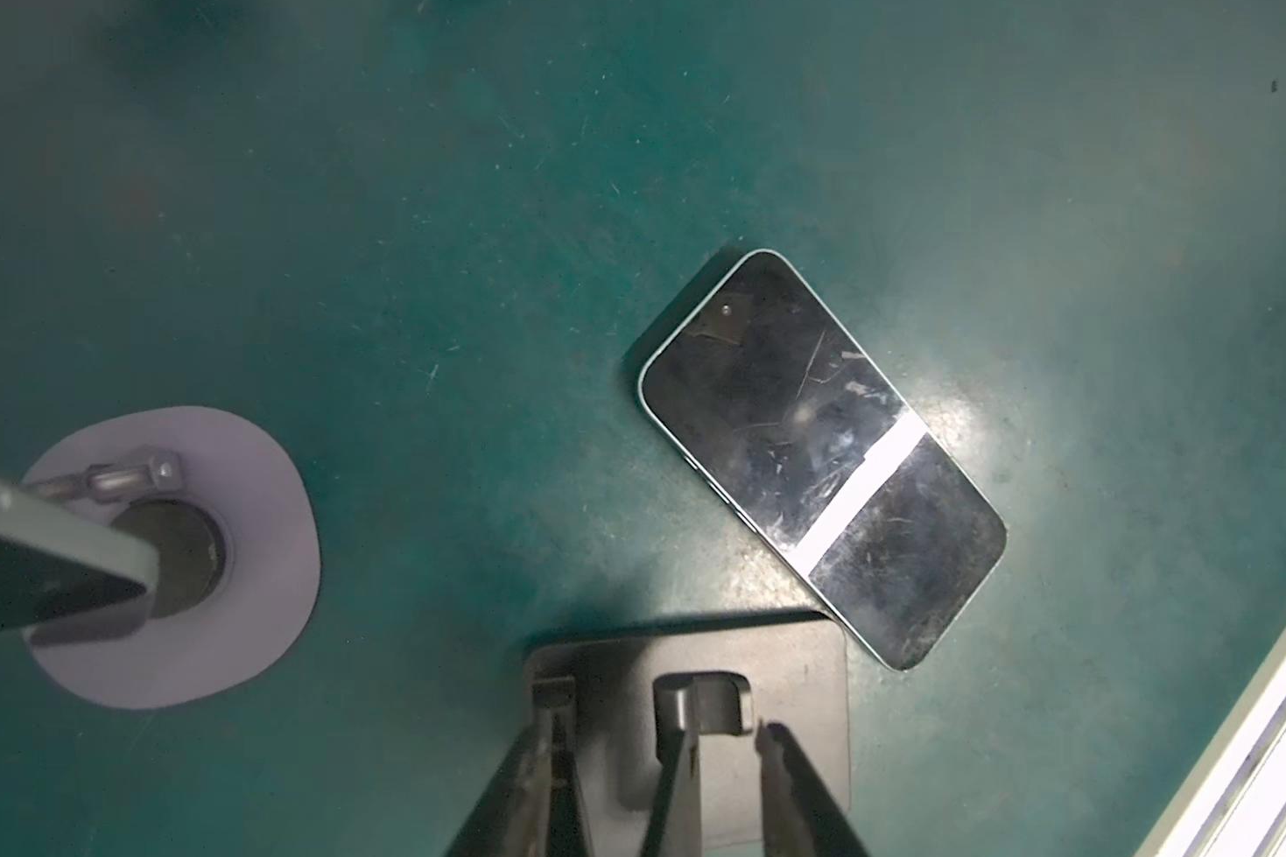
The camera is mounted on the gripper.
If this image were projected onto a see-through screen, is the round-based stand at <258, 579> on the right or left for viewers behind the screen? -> Right.
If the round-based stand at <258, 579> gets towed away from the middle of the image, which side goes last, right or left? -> Right.
